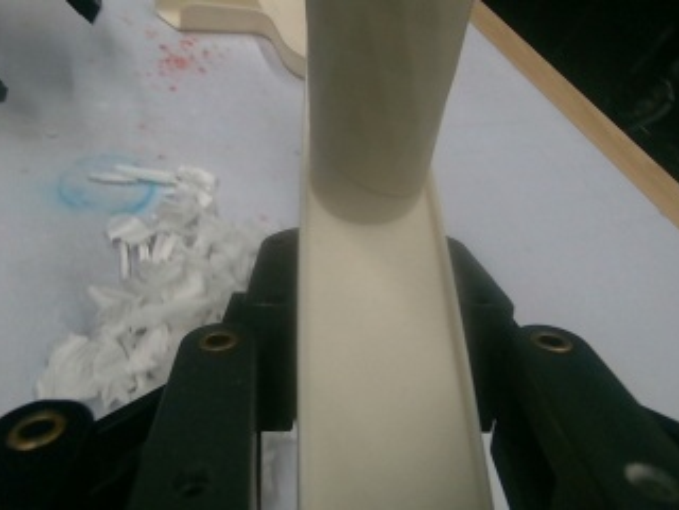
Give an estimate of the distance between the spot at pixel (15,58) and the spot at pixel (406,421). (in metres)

about 0.341 m

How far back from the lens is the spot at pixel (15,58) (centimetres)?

about 28.5 cm

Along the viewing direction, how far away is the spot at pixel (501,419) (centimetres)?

about 7.5 cm

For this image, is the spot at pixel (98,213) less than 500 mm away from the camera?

yes

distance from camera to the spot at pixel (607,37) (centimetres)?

about 142.8 cm

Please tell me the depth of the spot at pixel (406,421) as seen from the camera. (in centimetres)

about 7.0 cm

